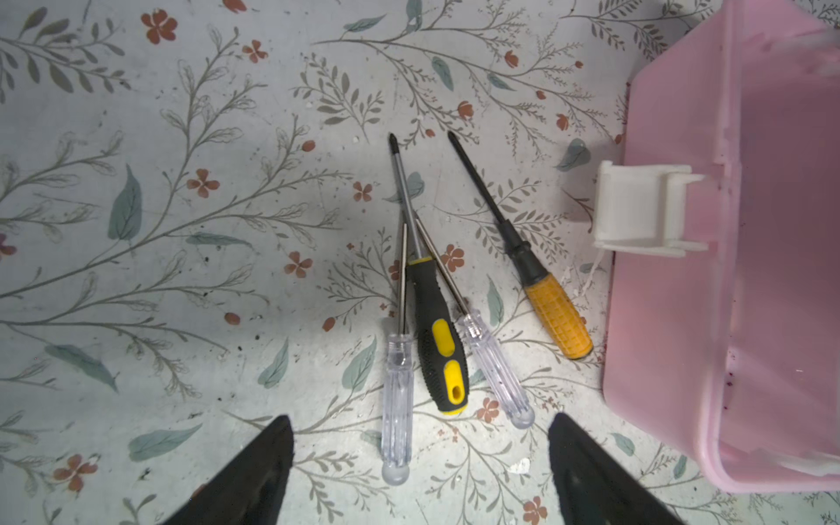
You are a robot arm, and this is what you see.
Input: Which side border of the image, right or left, has less space between it and the white latch?
Output: Right
Input: Which of the gripper's sides, left or right, faces the white latch from the wrist camera's view?
Output: Right
Input: If I poke the pink case located at (659, 340) on its left side, will it slide toward the centre of the photo?
Output: No
